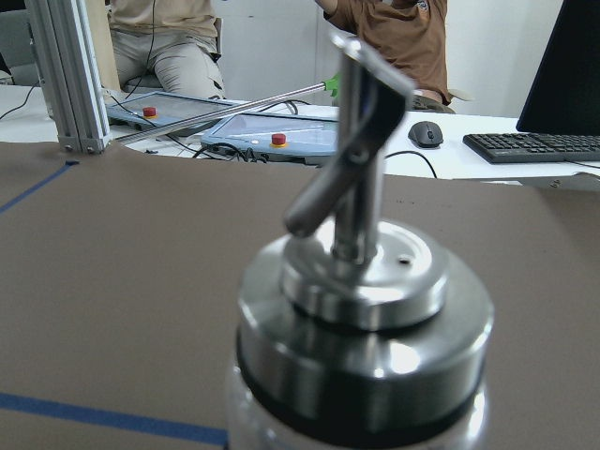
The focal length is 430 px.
<question>Depth reading at the spot at (98, 175) (cm)?</question>
<answer>55.2</answer>
<question>Give a pixel on a keyboard, and its distance along the optical axis in cm. (Use "missing" if it's out of view.)</question>
<answer>(529, 144), 94.4 centimeters</answer>
<question>What's the straight distance from the spot at (204, 338) over to the spot at (271, 390) (cm)?</question>
<answer>17.4</answer>
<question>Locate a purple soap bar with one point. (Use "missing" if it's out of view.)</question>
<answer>missing</answer>
